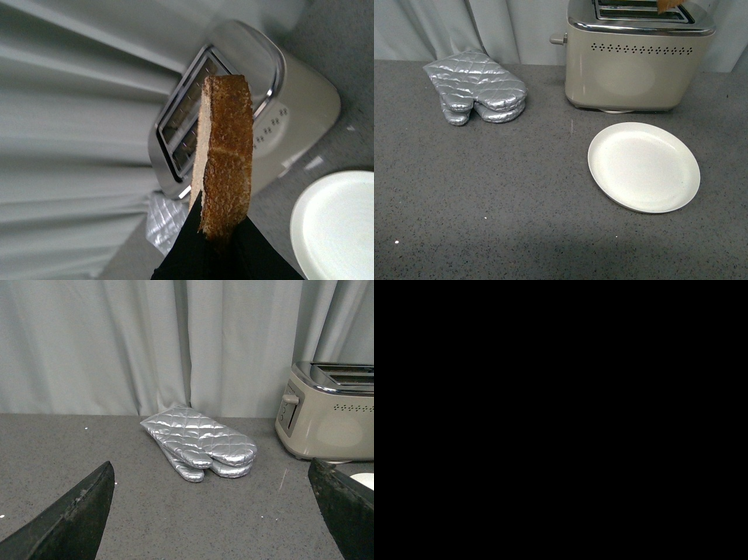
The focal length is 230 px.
<question>Estimate, in the real 3D scene, the distance from the bread at 225,158 to the point at 105,171. (Unit: millimetres) Leave out the unit.</question>
<answer>501</answer>
<question>Estimate, in the real 3D scene, the distance from the toaster at 292,117 to the point at 29,39. (Unit: millimetres) Leave out the unit.</question>
<answer>351</answer>
<question>Estimate, in the real 3D scene, the distance from the point at 301,185 to the point at 305,242. (Unit: millimetres) Leave out the unit.</question>
<answer>86</answer>
<question>Estimate, in the real 3D scene, the distance from the point at 343,71 to the point at 43,104. (Unit: millimetres) Leave out the unit.</question>
<answer>456</answer>
<question>Which sits closer to the camera, the bread at 225,158 or the point at 305,242, in this frame?</question>
<answer>bread at 225,158</answer>
<question>the depth at the point at 29,39 in millimetres? Leave out the unit.</question>
<answer>307</answer>
<question>The toaster at 292,117 or the point at 105,171, which one's closer?</question>
<answer>toaster at 292,117</answer>
